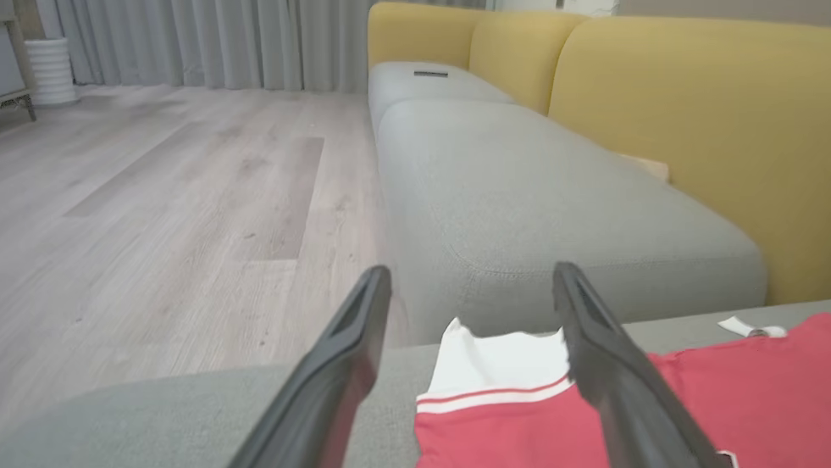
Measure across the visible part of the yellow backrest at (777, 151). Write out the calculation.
True size ≈ 46.4 cm
Opposite edges: (769, 273), (787, 24)
Apparent size = sqrt((787 - 769)^2 + (273 - 24)^2) = 250 px
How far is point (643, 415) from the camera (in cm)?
6.5
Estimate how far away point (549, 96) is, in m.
1.578
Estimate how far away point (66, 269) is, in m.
0.992
